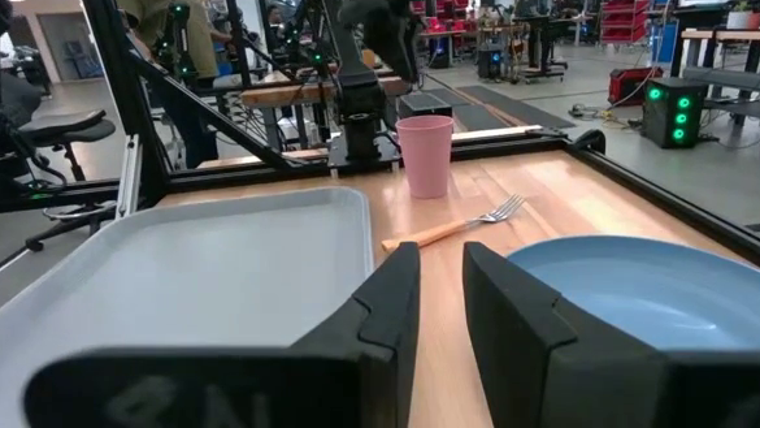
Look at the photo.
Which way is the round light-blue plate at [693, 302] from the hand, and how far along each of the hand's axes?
219 millimetres to the right / 141 millimetres down / 185 millimetres forward.
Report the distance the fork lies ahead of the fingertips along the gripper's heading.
Approximately 344 millimetres.
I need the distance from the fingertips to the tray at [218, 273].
Approximately 415 millimetres.
